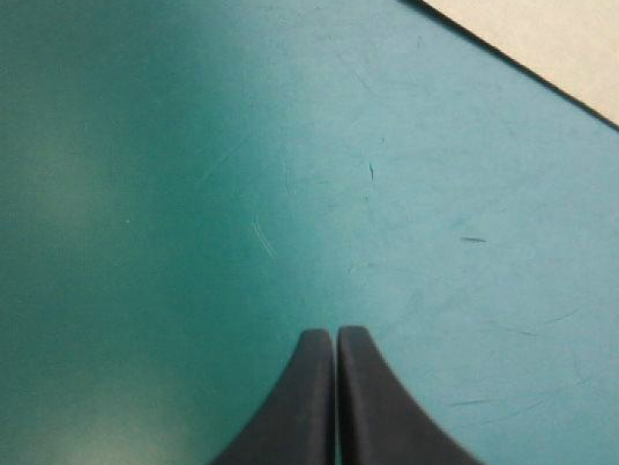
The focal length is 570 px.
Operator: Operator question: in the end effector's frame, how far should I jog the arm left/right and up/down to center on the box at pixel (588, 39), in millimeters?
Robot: 117 mm to the right; 56 mm up.
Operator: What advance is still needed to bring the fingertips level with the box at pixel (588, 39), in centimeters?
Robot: 17.0 cm.
